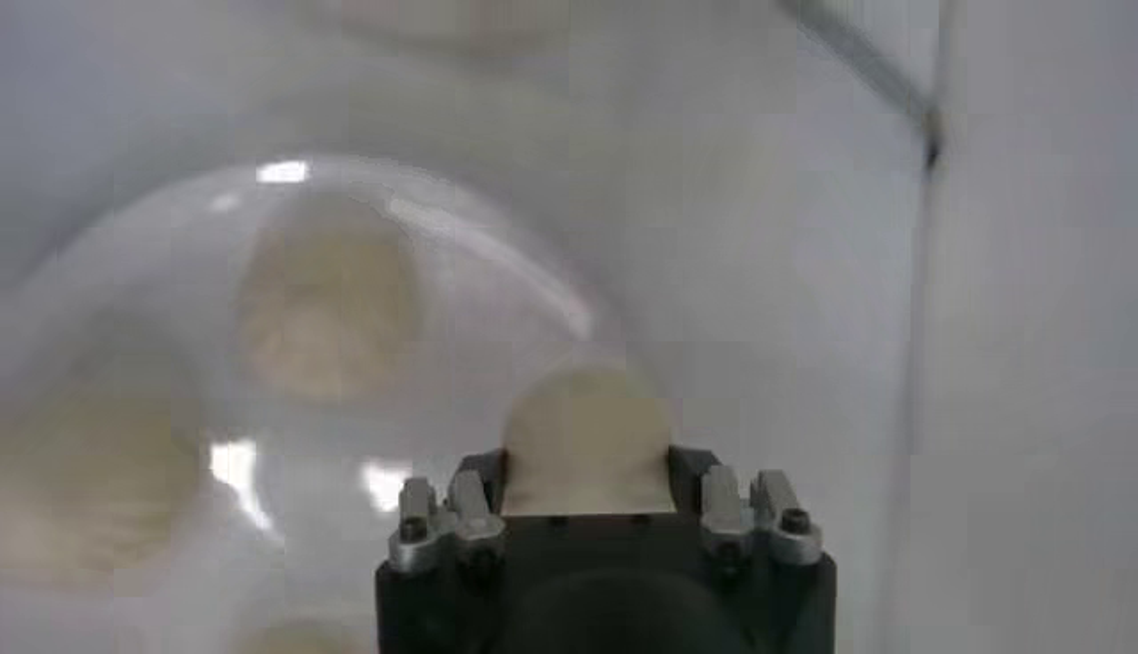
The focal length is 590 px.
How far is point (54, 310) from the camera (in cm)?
25.4
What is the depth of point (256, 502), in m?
0.284
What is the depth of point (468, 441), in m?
0.307
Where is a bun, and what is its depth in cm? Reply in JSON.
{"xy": [587, 439], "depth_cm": 23.2}
